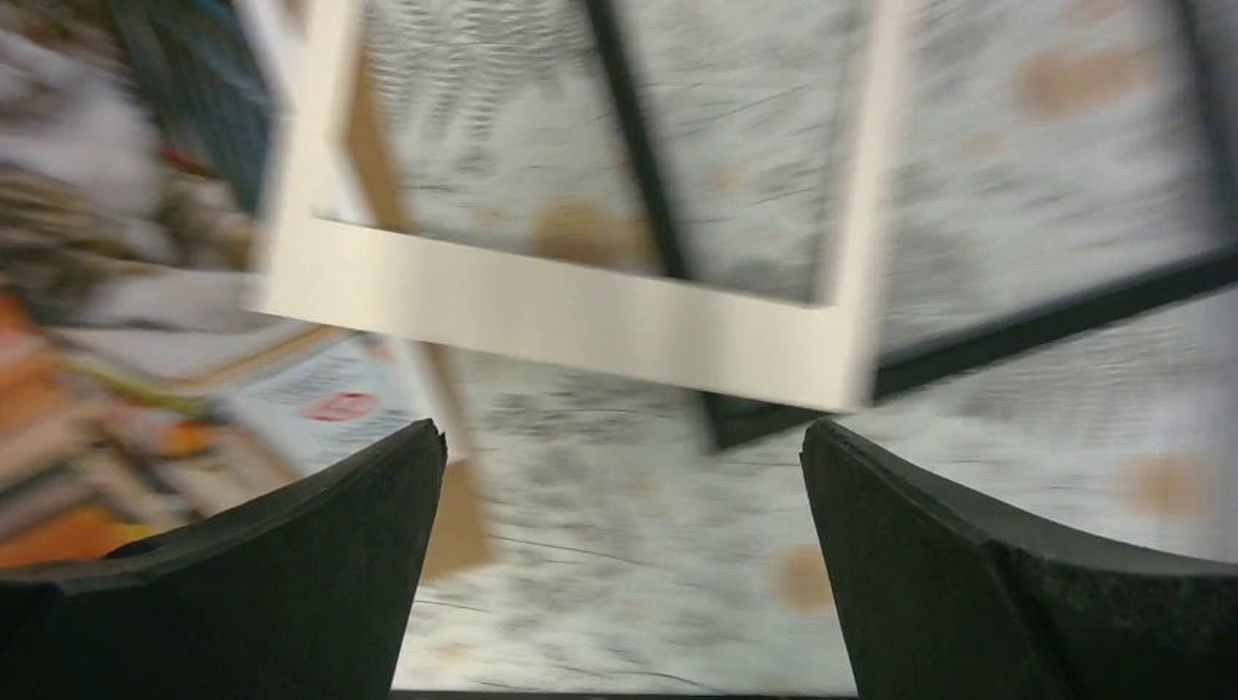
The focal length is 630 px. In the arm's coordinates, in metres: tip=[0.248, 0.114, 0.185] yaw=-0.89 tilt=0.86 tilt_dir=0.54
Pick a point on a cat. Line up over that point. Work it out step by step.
Cat: pixel (79, 137)
Where the gripper would land: (571, 383)
Error right in the image ≈ -0.232 m
Error up in the image ≈ 0.120 m
Image right, in the arm's axes = (cos(yaw), sin(yaw)) = (cos(-0.89), sin(-0.89)) = (0.629, -0.777)
Image up, in the arm's axes = (-sin(yaw), cos(yaw)) = (0.777, 0.629)
Move = error right · image right + error up · image up = -0.232 · (0.629, -0.777) + 0.120 · (0.777, 0.629) = (-0.053, 0.256) m
Goal = tip + move = (0.248, 0.114) + (-0.053, 0.256) = (0.195, 0.370) m
Length of the move = √((-0.053)² + 0.256²) = 0.261 m
Lined up before moving (within 0.02 m)? 0.261 ≥ 0.02, so no
